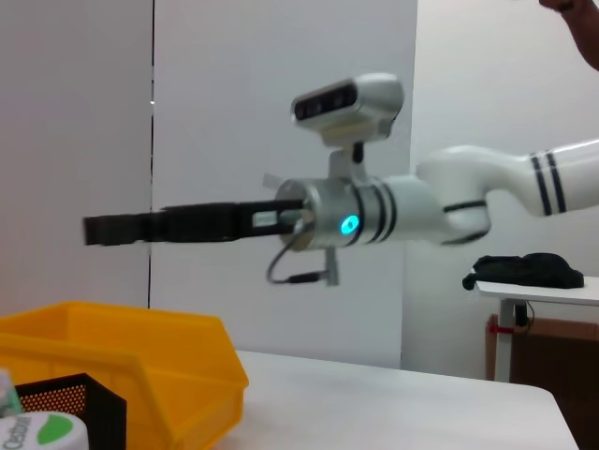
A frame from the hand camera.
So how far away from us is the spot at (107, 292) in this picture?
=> 79.8 centimeters
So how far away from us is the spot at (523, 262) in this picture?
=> 203.9 centimeters
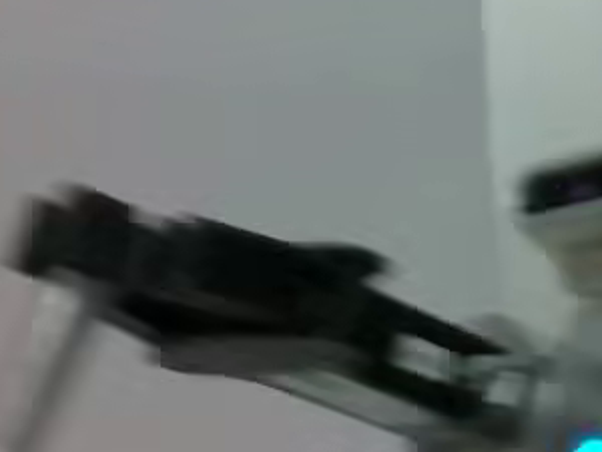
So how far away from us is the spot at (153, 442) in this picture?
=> 73.0 centimeters
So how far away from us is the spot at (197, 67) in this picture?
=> 71.5 centimeters
